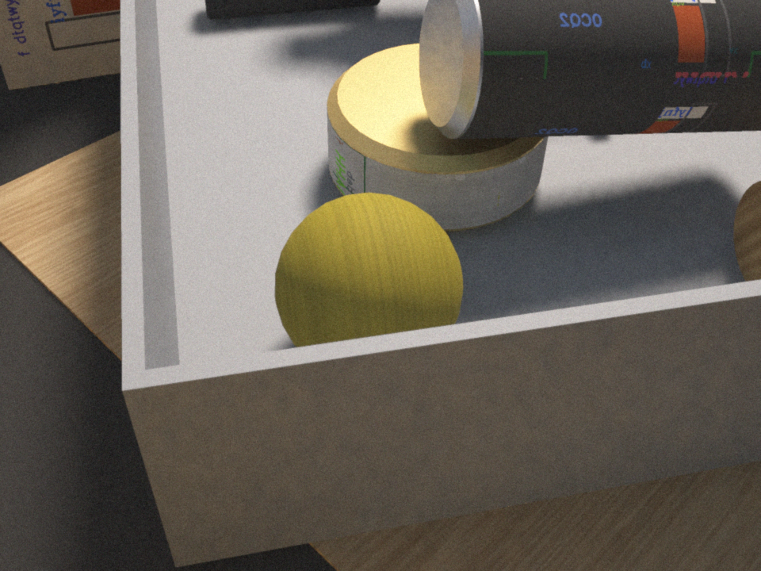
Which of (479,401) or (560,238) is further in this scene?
(560,238)

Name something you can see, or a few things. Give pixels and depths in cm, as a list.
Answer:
- can (417,153): 30.4 cm

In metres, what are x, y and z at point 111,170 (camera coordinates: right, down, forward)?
(-0.109, -0.047, 0.357)

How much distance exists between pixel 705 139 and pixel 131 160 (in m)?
0.247

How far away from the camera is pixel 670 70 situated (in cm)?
28.4

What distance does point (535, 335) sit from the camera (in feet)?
0.648

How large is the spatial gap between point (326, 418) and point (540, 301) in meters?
0.124

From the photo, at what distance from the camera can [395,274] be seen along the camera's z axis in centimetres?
23.9

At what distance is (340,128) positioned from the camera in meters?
0.319

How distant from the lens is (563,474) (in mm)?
243

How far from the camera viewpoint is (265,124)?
14.80 inches

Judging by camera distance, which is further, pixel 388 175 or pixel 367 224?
pixel 388 175

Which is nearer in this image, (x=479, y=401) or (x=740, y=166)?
(x=479, y=401)

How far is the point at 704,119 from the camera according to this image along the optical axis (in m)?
0.303

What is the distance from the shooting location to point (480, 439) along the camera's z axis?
0.222 m

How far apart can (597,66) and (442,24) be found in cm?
5.1

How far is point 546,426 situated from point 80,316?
16.4 centimetres

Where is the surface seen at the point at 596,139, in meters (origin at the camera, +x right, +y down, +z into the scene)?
(0.092, -0.062, 0.372)
